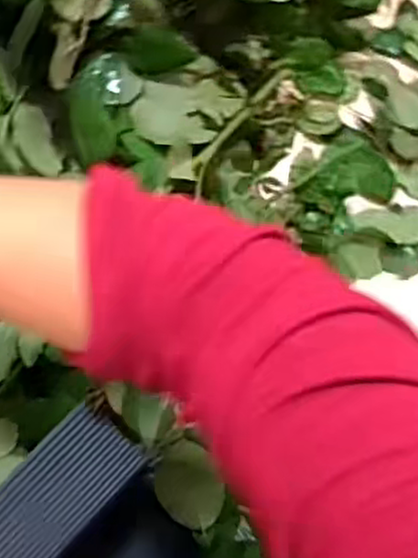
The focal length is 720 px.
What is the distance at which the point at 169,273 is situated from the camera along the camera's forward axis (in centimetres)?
30.0

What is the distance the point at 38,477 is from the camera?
38.2cm

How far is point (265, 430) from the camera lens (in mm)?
258

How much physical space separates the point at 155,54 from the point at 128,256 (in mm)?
355

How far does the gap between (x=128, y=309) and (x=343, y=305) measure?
0.285ft

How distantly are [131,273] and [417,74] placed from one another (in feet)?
1.85

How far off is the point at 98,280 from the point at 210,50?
1.464 feet

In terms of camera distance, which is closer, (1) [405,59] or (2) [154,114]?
(2) [154,114]

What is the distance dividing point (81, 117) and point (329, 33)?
0.28 m

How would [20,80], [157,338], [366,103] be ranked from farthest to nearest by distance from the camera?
[366,103] > [20,80] > [157,338]

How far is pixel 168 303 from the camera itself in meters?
0.30

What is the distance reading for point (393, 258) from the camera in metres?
0.69

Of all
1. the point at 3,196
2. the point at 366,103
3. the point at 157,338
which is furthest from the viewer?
the point at 366,103

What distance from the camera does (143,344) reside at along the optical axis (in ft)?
1.01

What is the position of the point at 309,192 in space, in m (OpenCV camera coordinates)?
(0.087, -0.076, 0.662)

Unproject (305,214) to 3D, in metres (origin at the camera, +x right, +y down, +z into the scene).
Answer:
(0.085, -0.058, 0.668)

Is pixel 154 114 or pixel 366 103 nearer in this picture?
pixel 154 114

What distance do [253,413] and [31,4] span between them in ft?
1.20

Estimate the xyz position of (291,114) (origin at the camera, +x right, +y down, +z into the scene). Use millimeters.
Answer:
(77, -159, 722)

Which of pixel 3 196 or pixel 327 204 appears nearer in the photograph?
pixel 3 196

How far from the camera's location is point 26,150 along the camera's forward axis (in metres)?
0.54

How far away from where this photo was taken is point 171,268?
30.1 centimetres

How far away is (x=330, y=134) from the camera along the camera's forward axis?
0.72m
